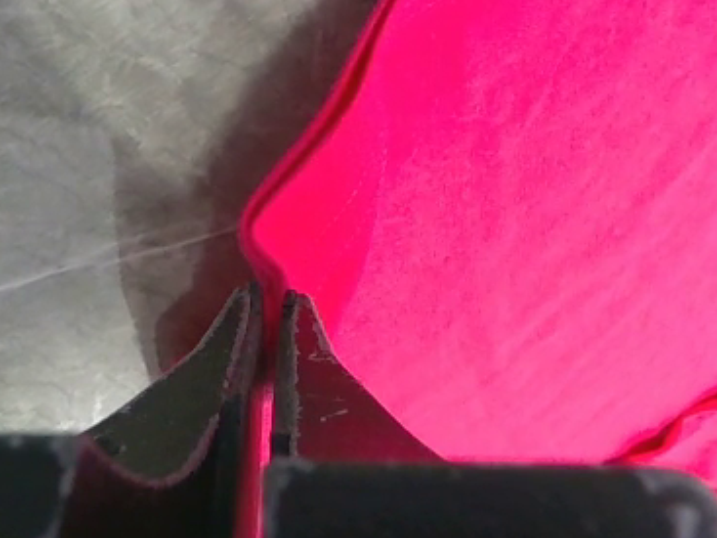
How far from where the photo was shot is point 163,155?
0.16m

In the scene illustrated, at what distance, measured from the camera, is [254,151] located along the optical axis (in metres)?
0.17

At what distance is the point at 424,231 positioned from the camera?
0.22 meters

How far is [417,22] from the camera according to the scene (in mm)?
168

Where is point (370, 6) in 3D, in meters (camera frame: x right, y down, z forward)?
(0.003, -0.057, 0.163)

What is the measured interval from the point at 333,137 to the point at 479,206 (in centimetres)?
6.9

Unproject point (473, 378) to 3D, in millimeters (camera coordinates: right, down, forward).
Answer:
(44, 42, 303)

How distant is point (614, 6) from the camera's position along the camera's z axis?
7.90 inches

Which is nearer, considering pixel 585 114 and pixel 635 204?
pixel 585 114

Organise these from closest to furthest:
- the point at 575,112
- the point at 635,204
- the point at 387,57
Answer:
1. the point at 387,57
2. the point at 575,112
3. the point at 635,204

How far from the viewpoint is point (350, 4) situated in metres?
0.16

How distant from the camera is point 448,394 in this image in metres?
0.30

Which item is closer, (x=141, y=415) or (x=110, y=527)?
(x=110, y=527)

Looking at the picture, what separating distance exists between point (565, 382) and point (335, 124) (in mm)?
222

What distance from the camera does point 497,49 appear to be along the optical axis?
18.8 cm

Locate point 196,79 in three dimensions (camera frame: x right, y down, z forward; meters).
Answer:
(-0.033, -0.039, 0.152)

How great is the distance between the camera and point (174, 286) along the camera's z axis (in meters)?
0.19

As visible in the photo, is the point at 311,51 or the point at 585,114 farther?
the point at 585,114

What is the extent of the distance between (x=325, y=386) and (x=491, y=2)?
0.12 m

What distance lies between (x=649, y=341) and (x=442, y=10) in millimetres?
257

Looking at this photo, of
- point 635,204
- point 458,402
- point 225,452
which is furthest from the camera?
point 458,402

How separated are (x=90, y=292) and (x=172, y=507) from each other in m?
0.14

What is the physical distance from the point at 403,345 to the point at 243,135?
4.43 inches
